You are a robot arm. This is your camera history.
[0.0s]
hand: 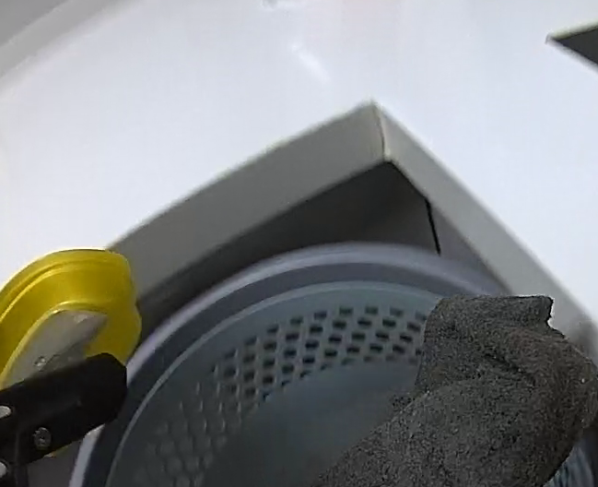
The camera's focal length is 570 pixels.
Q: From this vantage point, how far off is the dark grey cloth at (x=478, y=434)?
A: 9.9 centimeters
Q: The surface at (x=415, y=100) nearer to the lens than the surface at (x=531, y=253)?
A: nope
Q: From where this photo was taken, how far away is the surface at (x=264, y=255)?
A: 30.5 centimeters
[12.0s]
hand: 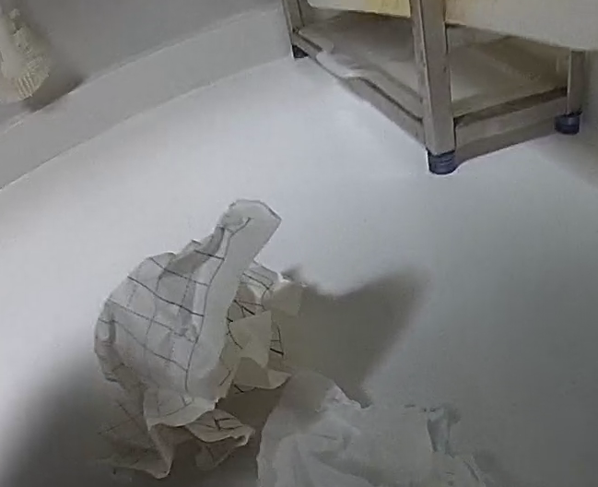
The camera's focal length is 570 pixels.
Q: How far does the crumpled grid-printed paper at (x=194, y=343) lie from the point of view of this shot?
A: 12.5 centimeters
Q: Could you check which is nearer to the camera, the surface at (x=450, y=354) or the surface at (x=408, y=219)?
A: the surface at (x=450, y=354)
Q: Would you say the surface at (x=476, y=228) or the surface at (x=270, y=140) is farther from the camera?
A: the surface at (x=270, y=140)
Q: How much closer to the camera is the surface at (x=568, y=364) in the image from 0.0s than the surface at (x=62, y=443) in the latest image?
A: 8.4 centimeters
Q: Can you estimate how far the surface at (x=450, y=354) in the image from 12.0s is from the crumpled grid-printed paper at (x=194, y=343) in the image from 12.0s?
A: 8.0 centimeters
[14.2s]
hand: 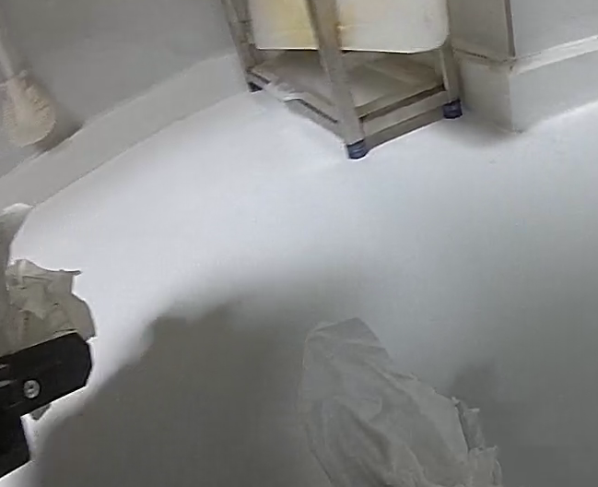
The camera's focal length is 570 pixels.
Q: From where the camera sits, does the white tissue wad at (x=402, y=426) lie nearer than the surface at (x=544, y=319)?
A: yep
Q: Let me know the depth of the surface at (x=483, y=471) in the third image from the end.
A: 9.4 centimeters
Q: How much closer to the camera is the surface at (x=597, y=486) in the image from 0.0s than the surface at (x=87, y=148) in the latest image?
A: 32.2 centimeters
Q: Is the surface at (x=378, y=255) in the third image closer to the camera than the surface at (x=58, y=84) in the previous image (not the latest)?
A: yep
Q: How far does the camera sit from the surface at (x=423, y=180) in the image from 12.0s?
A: 24.0 centimeters
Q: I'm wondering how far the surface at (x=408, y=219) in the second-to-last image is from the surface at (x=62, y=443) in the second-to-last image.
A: 15.4 centimeters
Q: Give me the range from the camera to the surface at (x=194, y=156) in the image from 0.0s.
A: 28.2 centimeters
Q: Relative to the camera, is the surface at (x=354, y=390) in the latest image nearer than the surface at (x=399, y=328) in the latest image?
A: yep
